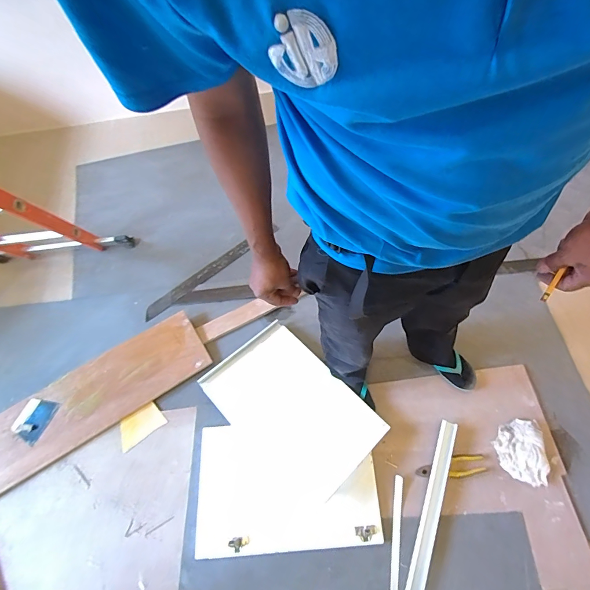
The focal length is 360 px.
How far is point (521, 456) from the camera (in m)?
1.089
